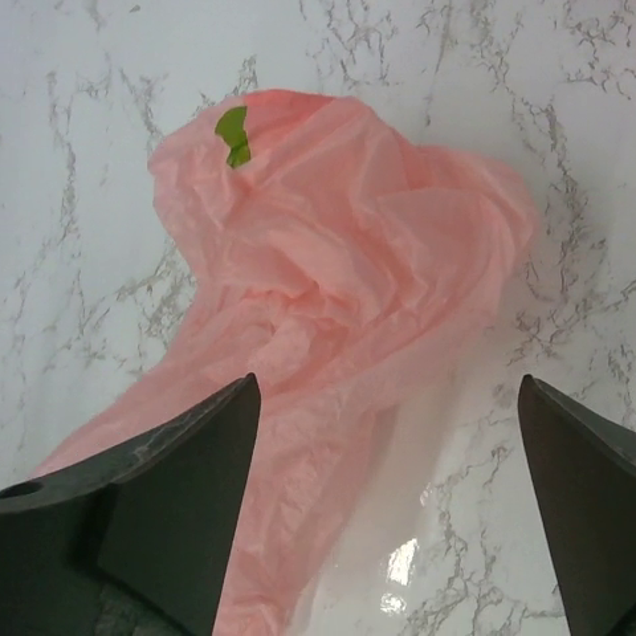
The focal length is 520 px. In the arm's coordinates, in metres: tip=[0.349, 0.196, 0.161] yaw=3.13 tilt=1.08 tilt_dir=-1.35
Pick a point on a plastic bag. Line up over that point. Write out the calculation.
Plastic bag: at (350, 251)
Where the gripper would land: (497, 397)
Error right in the image ~ -0.033 m
Error up in the image ~ 0.057 m
Image right, in the arm's axes = (cos(yaw), sin(yaw)) = (cos(3.13), sin(3.13)) = (-1.000, 0.012)
Image up, in the arm's axes = (-sin(yaw), cos(yaw)) = (-0.012, -1.000)
Move = error right * image right + error up * image up = -0.033 * (-1.000, 0.012) + 0.057 * (-0.012, -1.000) = (0.032, -0.057) m
Target = tip + move = (0.349, 0.196) + (0.032, -0.057) = (0.381, 0.139) m
Distance to move = sqrt(0.032**2 + (-0.057)**2) = 0.065 m
Lined up already (within 0.02 m)? 0.065 >= 0.02, so no
